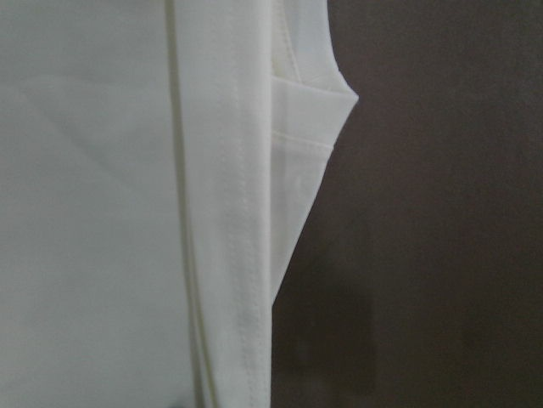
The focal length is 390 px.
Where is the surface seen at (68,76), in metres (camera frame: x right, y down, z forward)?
(-0.071, -0.044, 0.135)

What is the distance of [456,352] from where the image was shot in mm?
175

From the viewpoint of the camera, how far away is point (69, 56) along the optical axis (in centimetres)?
13.5

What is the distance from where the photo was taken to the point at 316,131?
6.20 inches

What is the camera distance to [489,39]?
0.177 m

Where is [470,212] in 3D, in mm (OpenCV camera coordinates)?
(89, 5, 176)

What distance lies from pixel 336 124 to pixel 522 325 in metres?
0.130

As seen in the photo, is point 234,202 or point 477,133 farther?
point 477,133

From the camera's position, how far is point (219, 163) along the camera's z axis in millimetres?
146

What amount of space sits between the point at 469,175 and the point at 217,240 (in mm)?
115

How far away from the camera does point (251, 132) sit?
0.148m

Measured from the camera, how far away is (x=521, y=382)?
7.23 inches

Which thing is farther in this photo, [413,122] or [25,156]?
[413,122]

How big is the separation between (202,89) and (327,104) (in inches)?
1.96

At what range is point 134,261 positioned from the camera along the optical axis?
0.141m

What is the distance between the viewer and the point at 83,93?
0.137 metres

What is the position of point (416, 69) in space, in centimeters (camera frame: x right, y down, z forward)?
(6.2, -5.7, 16.9)

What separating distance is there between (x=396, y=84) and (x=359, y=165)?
0.039 metres

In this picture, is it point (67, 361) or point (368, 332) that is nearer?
point (67, 361)

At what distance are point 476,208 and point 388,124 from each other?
0.186 ft
